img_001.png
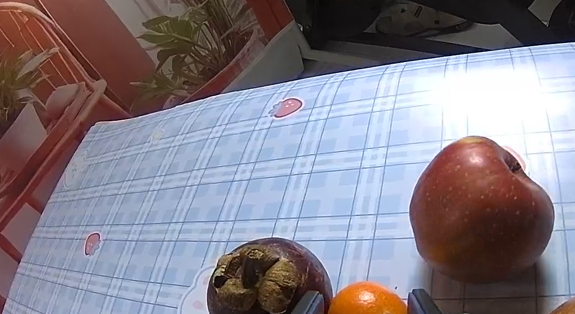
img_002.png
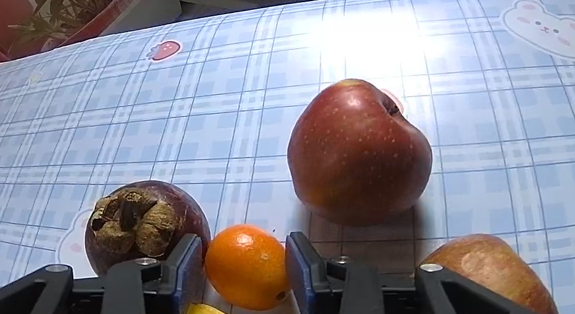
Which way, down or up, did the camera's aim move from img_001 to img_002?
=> down
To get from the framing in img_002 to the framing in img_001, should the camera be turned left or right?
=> left
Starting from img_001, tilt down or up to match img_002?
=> down
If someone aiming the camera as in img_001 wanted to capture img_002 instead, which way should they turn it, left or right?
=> right
